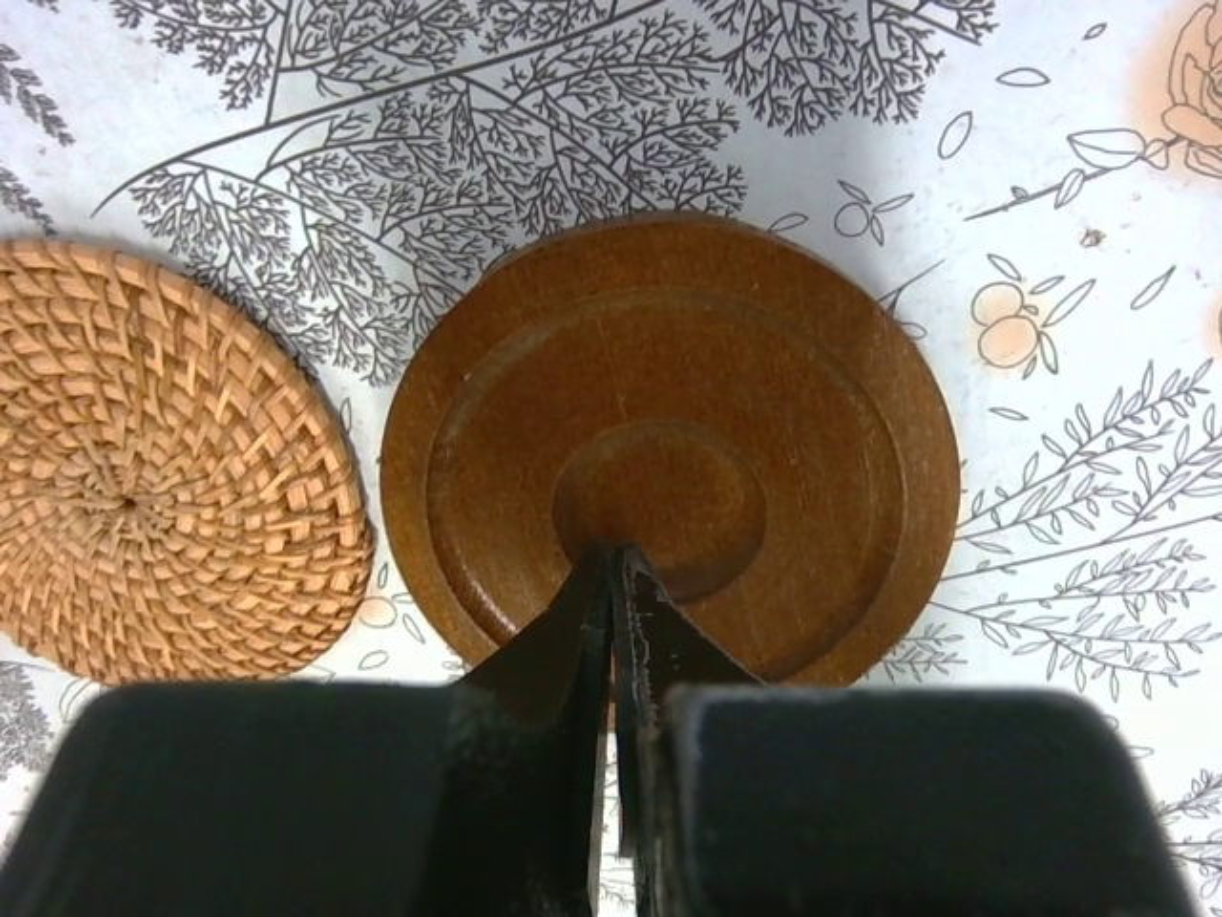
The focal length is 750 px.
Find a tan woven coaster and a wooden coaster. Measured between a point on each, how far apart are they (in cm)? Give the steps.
Tan woven coaster: pixel (184, 533), depth: about 15.9 cm
Wooden coaster: pixel (669, 383), depth: about 13.1 cm
Difference in the image plane: about 10.6 cm
Depth difference = 15.9 - 13.1 = 2.8 cm
Distance = sqrt(difference in the image plane^2 + depth difference^2) = sqrt(10.6^2 + 2.8^2) = 11.0 cm
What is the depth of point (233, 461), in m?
0.151
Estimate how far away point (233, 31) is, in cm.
12.2
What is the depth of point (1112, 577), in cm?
15.3
